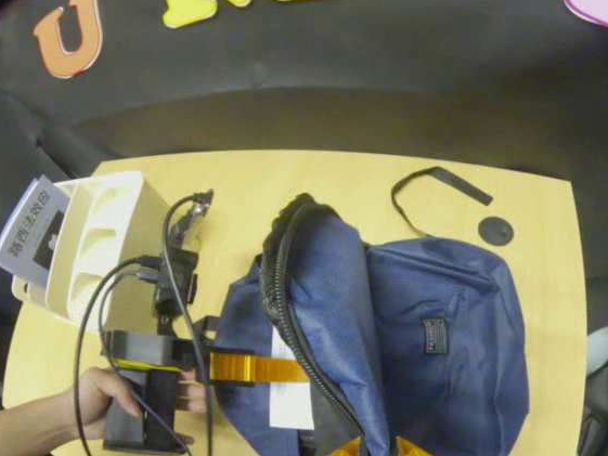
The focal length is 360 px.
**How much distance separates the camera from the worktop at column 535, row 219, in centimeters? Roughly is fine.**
Close to 47 centimeters.

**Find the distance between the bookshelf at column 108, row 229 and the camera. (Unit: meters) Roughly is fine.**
Roughly 0.44 meters from the viewpoint.

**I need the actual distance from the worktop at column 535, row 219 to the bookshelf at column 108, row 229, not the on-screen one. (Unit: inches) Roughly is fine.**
Somewhere around 25 inches.

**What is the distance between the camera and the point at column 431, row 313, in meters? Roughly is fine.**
Its depth is about 0.38 meters.

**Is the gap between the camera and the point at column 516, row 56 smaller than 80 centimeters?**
yes

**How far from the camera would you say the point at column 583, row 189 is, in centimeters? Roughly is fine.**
Estimated at 46 centimeters.

